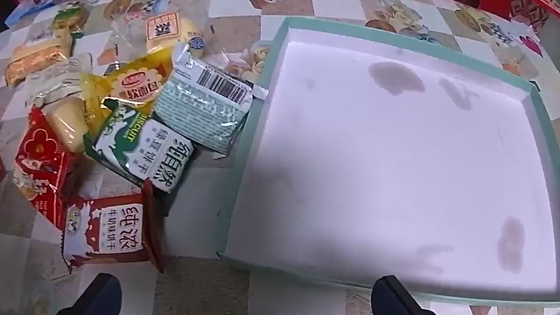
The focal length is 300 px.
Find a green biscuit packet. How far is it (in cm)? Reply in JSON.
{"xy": [145, 149], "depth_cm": 19.3}
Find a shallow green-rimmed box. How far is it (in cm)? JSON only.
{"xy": [234, 186], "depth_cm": 18.9}
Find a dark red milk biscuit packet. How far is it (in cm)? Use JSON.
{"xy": [111, 232], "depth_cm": 18.0}
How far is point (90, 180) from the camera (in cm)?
22.7
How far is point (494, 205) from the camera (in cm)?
18.1
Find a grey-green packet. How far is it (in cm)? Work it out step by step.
Pixel: (209, 102)
Opposite edges: (167, 80), (244, 120)
Size in the image = √((244 − 167)² + (120 − 80)²) = 87 px
Actual size ≈ 5.9 cm
Distance = focal length × actual size ÷ size in the image = 300 × 5.9 ÷ 87 = 20.3 cm
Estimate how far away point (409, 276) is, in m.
0.171
